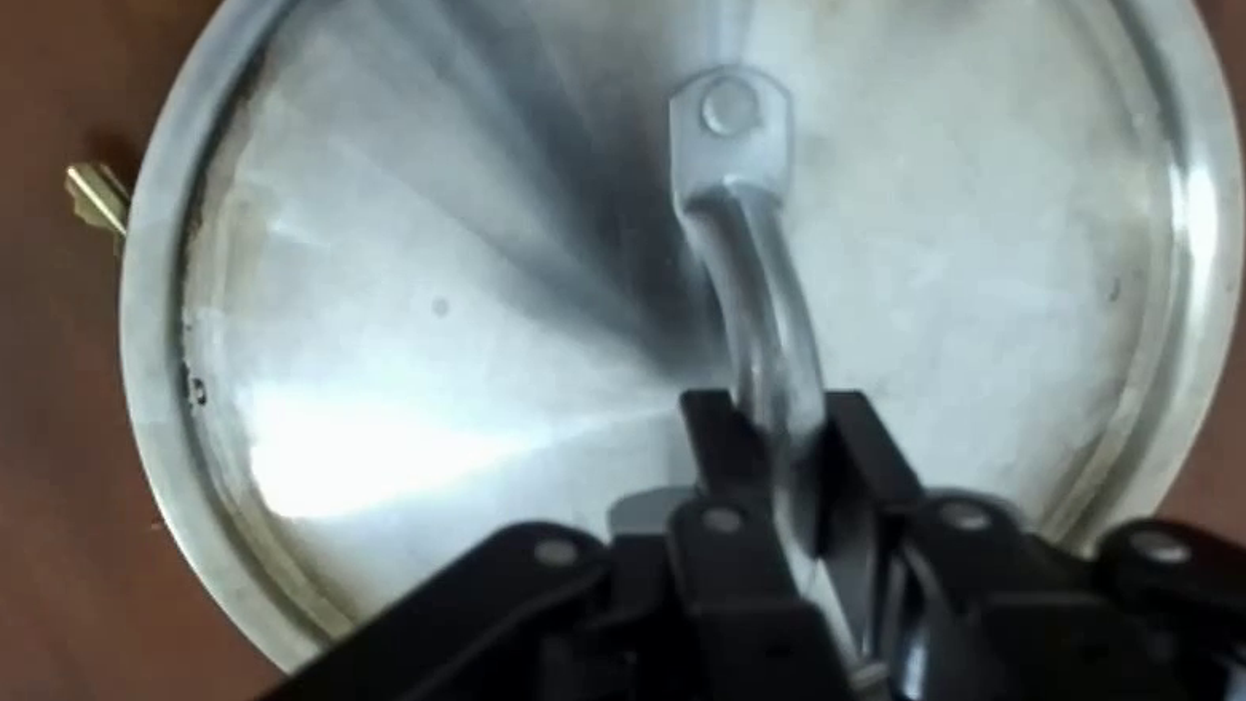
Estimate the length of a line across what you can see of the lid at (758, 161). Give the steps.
True span ≈ 17.4 cm
Opposite edges: (126, 265), (1223, 85)
Span in the image = sqrt((1223 - 126)^2 + (265 - 85)^2) = 1112 px
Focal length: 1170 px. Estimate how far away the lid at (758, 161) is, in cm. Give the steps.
Depth = focal length * true span / span in the image = 1170 * 17.4 / 1112 = 18.3 cm
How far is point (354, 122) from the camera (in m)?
0.179
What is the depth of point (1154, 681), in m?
0.094
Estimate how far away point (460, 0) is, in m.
0.175
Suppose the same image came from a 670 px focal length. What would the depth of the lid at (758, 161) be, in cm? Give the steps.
Depth = focal length * true span / span in the image = 670 * 17.4 / 1112 = 10.5 cm
